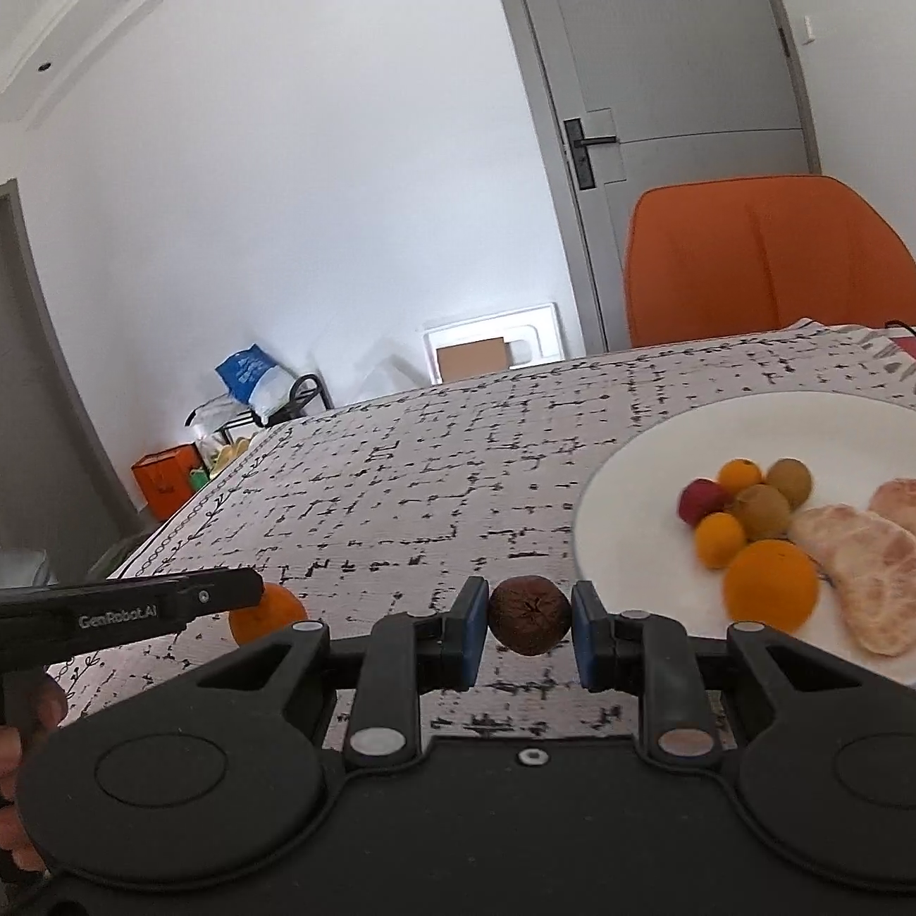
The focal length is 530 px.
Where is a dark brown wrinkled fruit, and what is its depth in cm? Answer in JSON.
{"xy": [528, 609], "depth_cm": 12.3}
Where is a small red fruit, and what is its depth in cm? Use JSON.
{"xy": [700, 497], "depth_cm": 24.2}
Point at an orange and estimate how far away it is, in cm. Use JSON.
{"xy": [735, 475], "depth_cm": 25.0}
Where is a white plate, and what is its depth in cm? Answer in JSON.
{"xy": [633, 545], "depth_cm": 23.2}
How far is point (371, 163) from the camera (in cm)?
150.3
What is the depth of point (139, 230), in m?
1.63
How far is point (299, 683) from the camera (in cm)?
6.9
